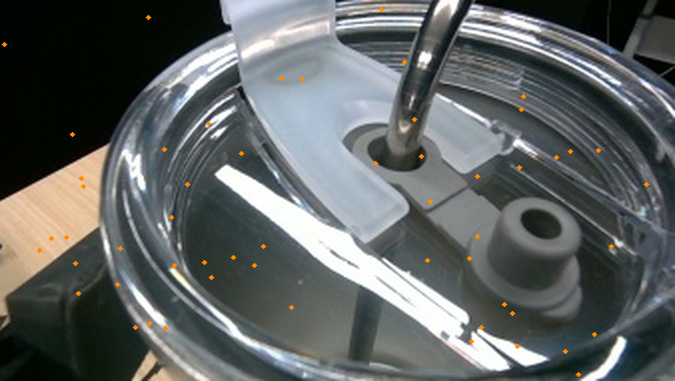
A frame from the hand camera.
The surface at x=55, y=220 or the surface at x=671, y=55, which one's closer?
The surface at x=55, y=220 sits closer.
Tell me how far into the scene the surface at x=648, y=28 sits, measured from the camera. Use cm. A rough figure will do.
I'd estimate 151 cm.
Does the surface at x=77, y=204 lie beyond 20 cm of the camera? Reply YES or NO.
YES
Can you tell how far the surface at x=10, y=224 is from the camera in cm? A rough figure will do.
Around 47 cm.
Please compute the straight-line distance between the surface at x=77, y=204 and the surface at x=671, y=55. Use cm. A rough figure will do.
It's about 189 cm.
